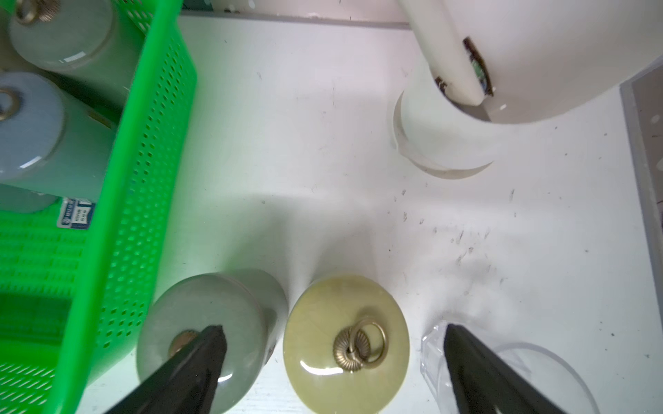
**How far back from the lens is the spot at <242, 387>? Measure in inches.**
5.4 in

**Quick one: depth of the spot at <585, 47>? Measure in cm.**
15.1 cm

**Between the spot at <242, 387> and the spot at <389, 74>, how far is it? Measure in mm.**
310 mm

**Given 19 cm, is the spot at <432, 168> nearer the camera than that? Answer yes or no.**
No

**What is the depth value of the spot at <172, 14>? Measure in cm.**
18.0 cm

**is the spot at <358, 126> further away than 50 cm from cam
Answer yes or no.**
No

